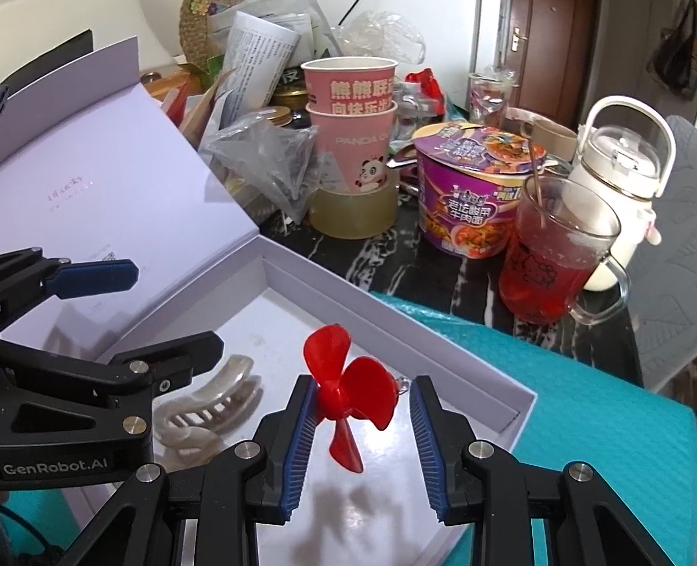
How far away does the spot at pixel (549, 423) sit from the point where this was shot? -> 18.6 cm
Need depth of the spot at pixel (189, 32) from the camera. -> 36.0 cm
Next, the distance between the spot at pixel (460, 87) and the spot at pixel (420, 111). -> 30.1 cm
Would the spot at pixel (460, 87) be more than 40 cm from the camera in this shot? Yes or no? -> yes
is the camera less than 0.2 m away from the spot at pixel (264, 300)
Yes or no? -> no
